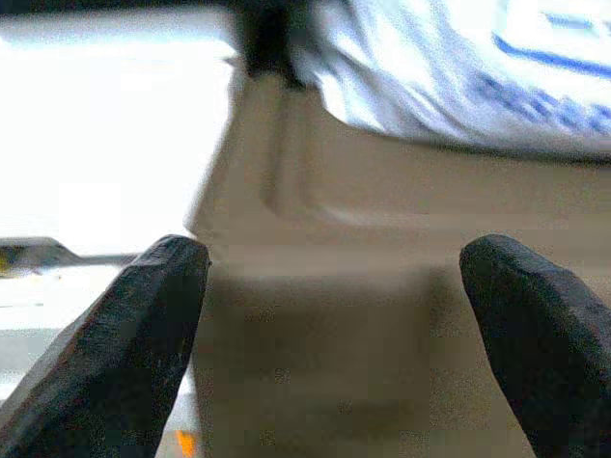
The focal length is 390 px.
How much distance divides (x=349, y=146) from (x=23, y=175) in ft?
0.687

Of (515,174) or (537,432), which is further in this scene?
(515,174)

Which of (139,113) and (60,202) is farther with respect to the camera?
(60,202)

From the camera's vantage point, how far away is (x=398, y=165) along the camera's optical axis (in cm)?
22.3

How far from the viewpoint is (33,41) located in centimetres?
21.9

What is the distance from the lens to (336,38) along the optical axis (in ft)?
0.776

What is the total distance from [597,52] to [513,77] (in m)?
0.035

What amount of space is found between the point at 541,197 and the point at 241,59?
0.188 metres

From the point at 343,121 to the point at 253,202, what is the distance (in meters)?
0.112

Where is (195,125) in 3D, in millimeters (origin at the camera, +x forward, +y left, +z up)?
(233, 66, 61)

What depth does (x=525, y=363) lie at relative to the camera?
74mm

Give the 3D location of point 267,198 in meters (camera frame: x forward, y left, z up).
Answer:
(0.181, 0.017, 0.014)

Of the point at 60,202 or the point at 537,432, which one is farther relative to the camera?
the point at 60,202

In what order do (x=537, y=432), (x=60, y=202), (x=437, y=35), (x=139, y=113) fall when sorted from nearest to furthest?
1. (x=537, y=432)
2. (x=437, y=35)
3. (x=139, y=113)
4. (x=60, y=202)

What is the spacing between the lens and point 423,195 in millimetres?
203

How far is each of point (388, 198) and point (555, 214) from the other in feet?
0.268

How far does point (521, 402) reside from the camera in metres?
0.076

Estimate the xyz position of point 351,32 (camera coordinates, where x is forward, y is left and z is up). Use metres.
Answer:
(0.228, -0.027, 0.115)

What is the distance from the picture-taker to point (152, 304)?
0.066m

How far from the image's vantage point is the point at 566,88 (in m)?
0.187

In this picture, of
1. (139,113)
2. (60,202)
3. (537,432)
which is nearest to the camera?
(537,432)

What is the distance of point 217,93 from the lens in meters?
0.221

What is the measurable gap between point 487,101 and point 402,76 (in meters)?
0.047
